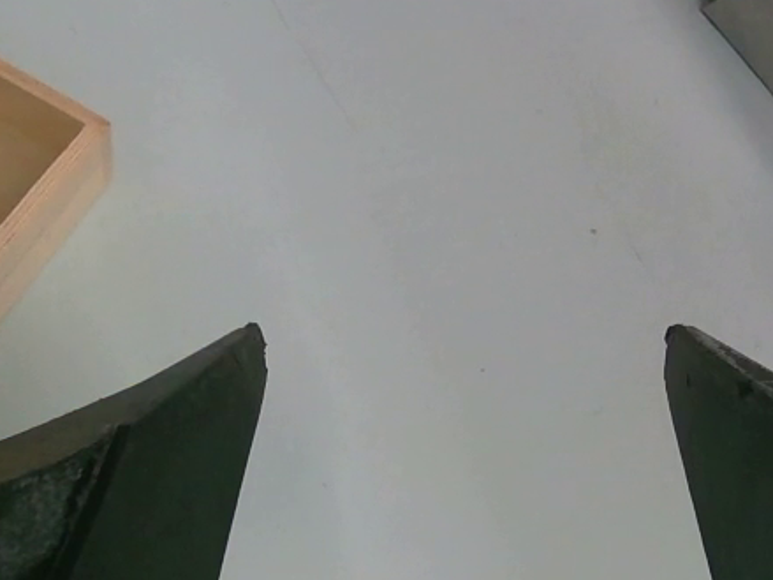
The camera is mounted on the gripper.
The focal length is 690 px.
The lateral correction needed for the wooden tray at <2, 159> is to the left.
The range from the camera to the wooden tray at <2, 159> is 29.9 cm.
